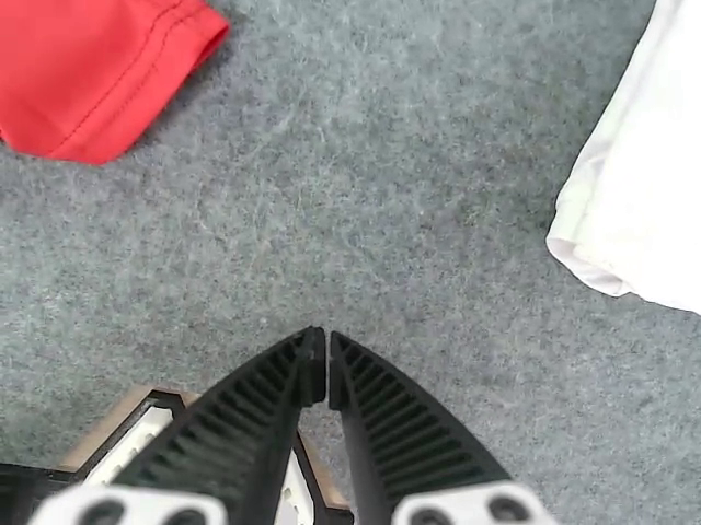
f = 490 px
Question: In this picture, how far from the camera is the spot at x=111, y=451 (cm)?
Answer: 23.2 cm, roughly.

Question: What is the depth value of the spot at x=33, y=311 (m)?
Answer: About 0.222 m.

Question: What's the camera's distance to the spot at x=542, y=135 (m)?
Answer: Estimated at 0.227 m.

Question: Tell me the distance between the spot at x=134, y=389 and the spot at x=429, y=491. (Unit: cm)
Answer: Somewhere around 19.6 cm.

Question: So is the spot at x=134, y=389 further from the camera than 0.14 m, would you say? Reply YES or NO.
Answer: YES

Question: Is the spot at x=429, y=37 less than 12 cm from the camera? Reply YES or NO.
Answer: NO

